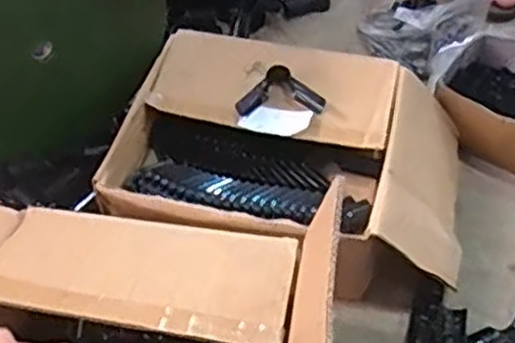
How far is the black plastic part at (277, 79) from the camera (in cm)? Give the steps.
Edge pixels: (234, 106), (326, 102)
Actual size ≈ 11.7 cm
Size in pixels = √((326 - 234)² + (106 - 102)²) = 92 px
Focal length ≈ 740 px
Depth = focal length × actual size / size in pixels = 740 × 11.7 / 92 = 94.1 cm
